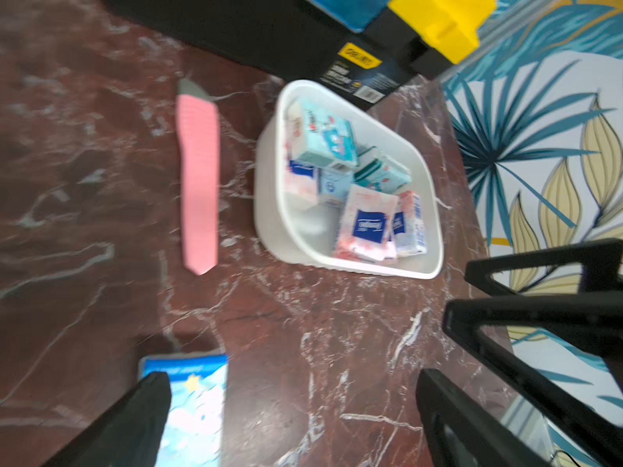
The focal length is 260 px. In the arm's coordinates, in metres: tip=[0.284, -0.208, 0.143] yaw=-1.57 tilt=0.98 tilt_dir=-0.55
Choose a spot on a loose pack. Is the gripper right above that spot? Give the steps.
Loose pack: pixel (194, 408)
Where the gripper would land: (197, 356)
Offset right in the picture ≈ 0.001 m
Offset up in the picture ≈ -0.028 m
Picture right, in the arm's axes = (cos(yaw), sin(yaw)) = (cos(-1.57), sin(-1.57)) = (0.001, -1.000)
Picture up, in the arm's axes = (-sin(yaw), cos(yaw)) = (1.000, 0.001)
Move = offset right × picture right + offset up × picture up = 0.001 × (0.001, -1.000) + (-0.028) × (1.000, 0.001) = (-0.028, -0.001) m
Goal = tip + move = (0.284, -0.208) + (-0.028, -0.001) = (0.256, -0.209) m
Length of the move = √((-0.028)² + (-0.001)²) = 0.028 m
Lined up (within 0.02 m)? 0.028 ≥ 0.02, so no
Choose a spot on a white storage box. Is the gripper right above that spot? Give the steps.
White storage box: pixel (268, 162)
Where the gripper would land: (197, 356)
Offset right in the picture ≈ 0.034 m
Offset up in the picture ≈ 0.138 m
Picture right, in the arm's axes = (cos(yaw), sin(yaw)) = (cos(-1.57), sin(-1.57)) = (0.001, -1.000)
Picture up, in the arm's axes = (-sin(yaw), cos(yaw)) = (1.000, 0.001)
Move = offset right × picture right + offset up × picture up = 0.034 × (0.001, -1.000) + 0.138 × (1.000, 0.001) = (0.138, -0.034) m
Goal = tip + move = (0.284, -0.208) + (0.138, -0.034) = (0.422, -0.242) m
Length of the move = √(0.138² + (-0.034)²) = 0.142 m
Lined up (within 0.02 m)? 0.142 ≥ 0.02, so no
